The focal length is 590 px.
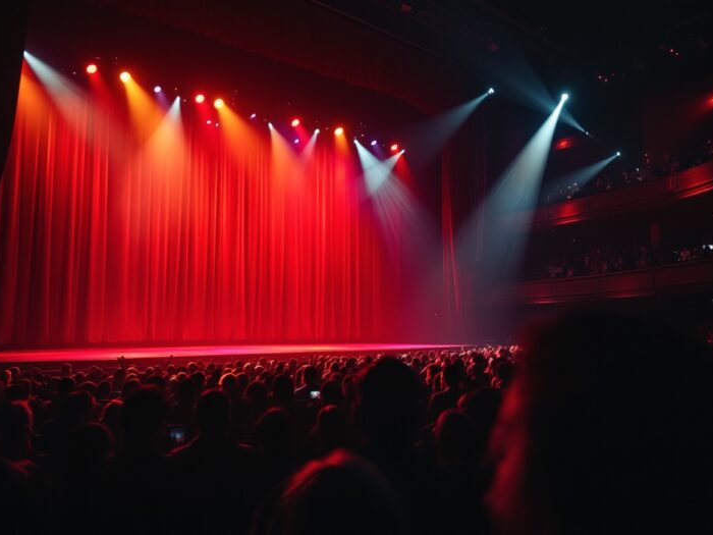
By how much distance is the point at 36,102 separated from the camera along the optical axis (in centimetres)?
1500

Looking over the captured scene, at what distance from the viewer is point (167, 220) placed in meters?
17.7

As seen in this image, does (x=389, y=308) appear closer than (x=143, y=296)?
No

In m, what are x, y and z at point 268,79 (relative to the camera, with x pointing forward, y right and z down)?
(15.84, -2.35, -5.01)

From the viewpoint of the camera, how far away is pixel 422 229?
2270 cm

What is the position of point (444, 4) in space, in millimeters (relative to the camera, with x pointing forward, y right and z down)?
(14107, 2103, -6270)

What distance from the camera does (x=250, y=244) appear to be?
19.3 m

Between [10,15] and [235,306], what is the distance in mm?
14497

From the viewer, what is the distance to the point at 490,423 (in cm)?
343

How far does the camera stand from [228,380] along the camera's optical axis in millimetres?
5925

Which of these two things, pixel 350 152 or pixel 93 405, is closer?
pixel 93 405

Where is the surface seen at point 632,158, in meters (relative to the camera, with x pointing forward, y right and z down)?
(22.02, 10.29, -4.07)

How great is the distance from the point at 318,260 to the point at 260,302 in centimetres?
267

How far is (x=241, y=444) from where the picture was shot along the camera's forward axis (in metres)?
3.00

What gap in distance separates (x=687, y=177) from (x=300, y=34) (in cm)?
1187

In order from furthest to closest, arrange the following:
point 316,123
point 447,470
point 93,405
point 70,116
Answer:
point 316,123 > point 70,116 > point 93,405 > point 447,470

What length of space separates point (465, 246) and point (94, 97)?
12.5m

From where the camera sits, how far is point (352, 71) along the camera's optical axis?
1432 cm

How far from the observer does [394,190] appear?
22.1 meters

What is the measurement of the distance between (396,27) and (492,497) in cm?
1486

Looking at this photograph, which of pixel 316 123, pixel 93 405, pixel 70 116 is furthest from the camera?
pixel 316 123

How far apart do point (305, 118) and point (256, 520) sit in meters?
18.9

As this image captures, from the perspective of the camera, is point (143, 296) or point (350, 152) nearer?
point (143, 296)
